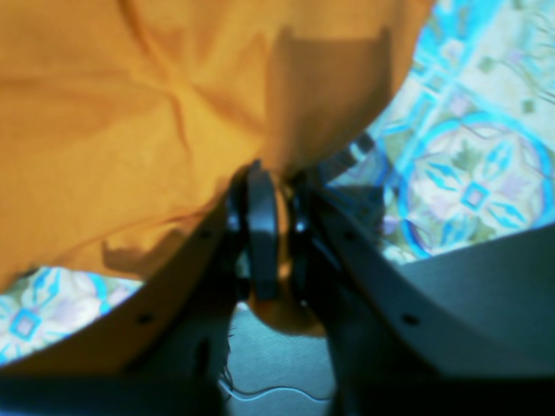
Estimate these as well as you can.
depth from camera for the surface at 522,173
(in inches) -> About 6.9 inches from the camera.
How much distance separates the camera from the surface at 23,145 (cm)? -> Estimated at 13.6 centimetres.
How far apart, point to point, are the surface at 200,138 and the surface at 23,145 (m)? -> 0.078 metres or so.
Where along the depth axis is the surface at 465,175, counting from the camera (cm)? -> It's about 17.2 centimetres away.
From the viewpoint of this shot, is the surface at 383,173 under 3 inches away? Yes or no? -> no
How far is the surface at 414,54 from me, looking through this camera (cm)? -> The surface at 414,54 sits about 15.9 centimetres away.
